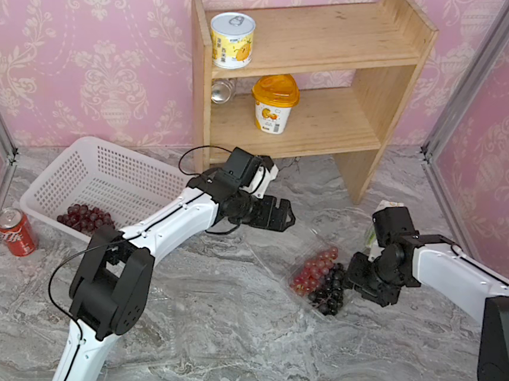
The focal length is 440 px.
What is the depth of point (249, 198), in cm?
84.8
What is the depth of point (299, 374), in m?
0.851
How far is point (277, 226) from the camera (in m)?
0.859
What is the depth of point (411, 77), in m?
0.814
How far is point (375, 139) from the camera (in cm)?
95.5
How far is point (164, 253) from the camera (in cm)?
64.0
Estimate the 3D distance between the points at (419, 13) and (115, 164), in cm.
73.2
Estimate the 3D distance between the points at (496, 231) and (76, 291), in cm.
94.7
